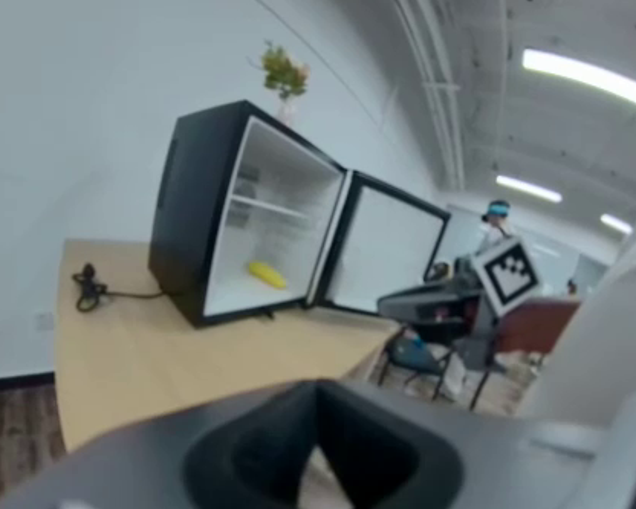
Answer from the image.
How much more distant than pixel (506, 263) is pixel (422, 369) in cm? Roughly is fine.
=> Roughly 106 cm.
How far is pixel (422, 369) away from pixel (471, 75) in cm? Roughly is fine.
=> Roughly 380 cm.
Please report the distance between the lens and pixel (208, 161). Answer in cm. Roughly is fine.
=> Roughly 41 cm.
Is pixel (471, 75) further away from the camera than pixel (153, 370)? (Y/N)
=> Y.
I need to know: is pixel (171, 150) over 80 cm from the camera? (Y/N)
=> N.
